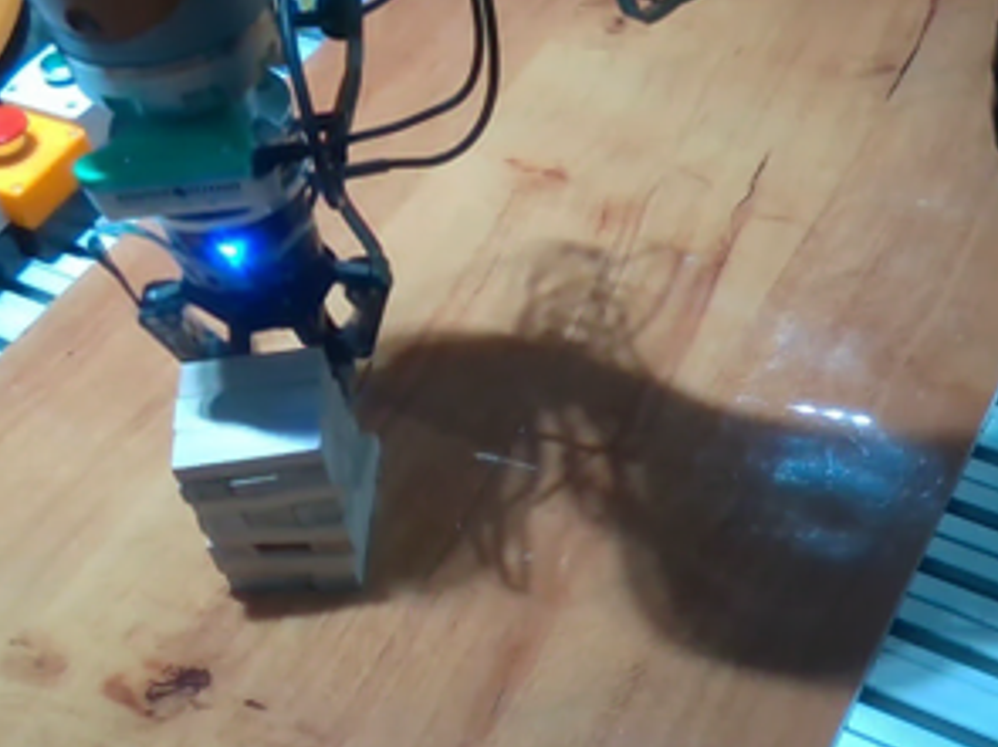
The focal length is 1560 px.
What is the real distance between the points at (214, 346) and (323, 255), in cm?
10.1
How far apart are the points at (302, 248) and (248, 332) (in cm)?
7.3
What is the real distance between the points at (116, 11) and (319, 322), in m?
0.25
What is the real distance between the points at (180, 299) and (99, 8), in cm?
22.7
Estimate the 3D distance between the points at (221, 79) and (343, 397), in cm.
25.3
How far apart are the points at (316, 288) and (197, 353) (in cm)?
8.4
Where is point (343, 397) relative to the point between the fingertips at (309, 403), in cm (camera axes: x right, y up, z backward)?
2.4, 0.4, 1.5
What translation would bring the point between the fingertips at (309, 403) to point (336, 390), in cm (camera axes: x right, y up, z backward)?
2.2, 0.9, 2.1
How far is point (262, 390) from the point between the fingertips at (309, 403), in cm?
3.5
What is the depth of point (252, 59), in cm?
73.7
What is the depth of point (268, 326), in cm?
88.1
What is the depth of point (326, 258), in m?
0.87
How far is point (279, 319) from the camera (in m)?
0.88
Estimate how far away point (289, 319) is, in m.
0.87
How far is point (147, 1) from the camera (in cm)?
67.8
